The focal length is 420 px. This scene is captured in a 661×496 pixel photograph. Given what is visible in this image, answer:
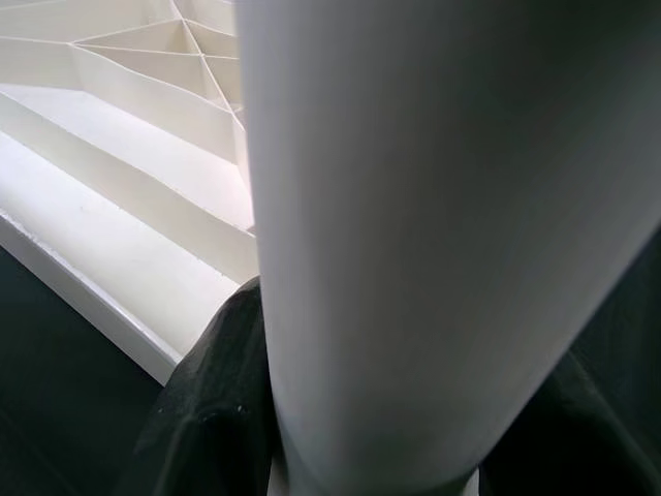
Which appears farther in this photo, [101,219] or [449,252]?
[101,219]

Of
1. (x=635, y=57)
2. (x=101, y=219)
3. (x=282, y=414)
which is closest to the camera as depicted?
(x=635, y=57)

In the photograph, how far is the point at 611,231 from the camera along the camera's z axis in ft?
0.174

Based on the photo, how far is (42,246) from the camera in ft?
0.514

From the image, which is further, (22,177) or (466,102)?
(22,177)

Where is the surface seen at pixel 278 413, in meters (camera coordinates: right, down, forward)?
(-0.008, 0.026, 0.063)

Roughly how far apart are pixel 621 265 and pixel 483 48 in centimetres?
4.1

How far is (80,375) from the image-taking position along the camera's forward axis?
0.460 ft

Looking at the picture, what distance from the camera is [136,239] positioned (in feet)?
0.603

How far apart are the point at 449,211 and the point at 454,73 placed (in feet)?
0.049

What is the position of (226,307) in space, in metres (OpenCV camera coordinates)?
(-0.017, 0.011, 0.070)

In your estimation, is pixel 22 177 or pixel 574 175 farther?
pixel 22 177

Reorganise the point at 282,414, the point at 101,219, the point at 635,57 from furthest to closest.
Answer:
the point at 101,219 > the point at 282,414 > the point at 635,57

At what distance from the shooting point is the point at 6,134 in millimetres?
223

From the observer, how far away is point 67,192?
0.200m

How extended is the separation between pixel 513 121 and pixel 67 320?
165 millimetres

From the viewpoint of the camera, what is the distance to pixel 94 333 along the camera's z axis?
152mm

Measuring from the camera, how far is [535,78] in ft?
0.134

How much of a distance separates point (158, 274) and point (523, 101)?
0.159m

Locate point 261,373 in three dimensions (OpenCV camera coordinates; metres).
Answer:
(-0.010, 0.019, 0.060)

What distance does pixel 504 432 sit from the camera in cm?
6.1
